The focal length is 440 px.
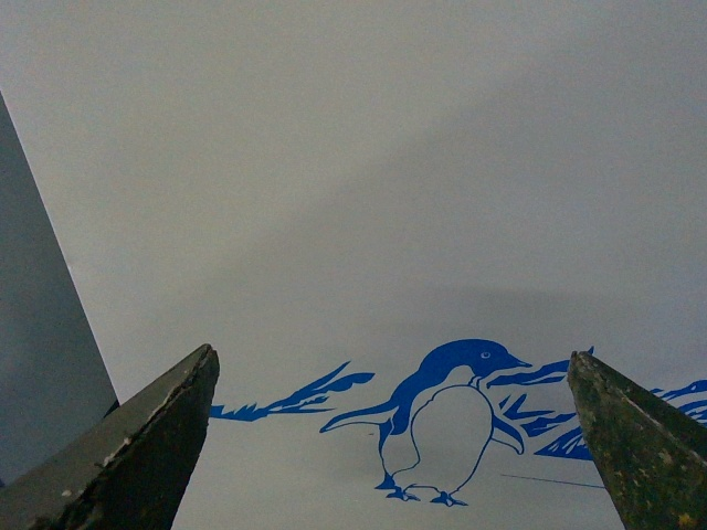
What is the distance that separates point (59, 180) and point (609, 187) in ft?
0.79

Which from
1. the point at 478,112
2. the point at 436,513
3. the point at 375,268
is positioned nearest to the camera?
the point at 478,112

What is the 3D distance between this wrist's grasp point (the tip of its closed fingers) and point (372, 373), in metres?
0.13

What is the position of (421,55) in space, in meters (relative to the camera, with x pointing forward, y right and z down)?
(0.160, 0.025, -0.079)

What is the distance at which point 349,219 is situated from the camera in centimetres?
19.3

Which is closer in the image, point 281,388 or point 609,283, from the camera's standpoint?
point 609,283

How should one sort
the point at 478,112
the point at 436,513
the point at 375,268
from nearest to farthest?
1. the point at 478,112
2. the point at 375,268
3. the point at 436,513

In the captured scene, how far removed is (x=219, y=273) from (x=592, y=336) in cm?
17.8

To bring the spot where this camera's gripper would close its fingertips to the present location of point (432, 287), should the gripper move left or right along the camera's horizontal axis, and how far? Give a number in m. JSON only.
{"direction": "right", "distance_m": 0.027}

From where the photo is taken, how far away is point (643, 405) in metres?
0.08

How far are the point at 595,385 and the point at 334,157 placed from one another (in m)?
0.13

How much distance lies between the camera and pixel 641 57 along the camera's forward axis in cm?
14.9

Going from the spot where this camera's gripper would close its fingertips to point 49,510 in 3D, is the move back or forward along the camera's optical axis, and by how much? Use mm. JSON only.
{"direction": "back", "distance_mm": 46}

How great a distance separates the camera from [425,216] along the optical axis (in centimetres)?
18.7

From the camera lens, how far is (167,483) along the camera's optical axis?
0.08 meters

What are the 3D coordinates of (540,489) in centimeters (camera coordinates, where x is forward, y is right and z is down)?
(24.8, 10.7, 12.4)

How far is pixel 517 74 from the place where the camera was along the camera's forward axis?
15.8cm

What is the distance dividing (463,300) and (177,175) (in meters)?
0.14

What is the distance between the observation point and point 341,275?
0.21 metres

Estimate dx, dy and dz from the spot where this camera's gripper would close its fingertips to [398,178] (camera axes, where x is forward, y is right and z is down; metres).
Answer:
(0.080, 0.010, -0.060)

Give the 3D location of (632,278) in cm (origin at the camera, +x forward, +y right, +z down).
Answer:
(18.6, 11.9, 0.3)

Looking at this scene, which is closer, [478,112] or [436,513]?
[478,112]

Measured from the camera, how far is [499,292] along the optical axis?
197mm

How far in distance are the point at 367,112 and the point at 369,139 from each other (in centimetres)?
1.1

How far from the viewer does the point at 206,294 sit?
22.1cm

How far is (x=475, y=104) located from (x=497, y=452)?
0.19 m
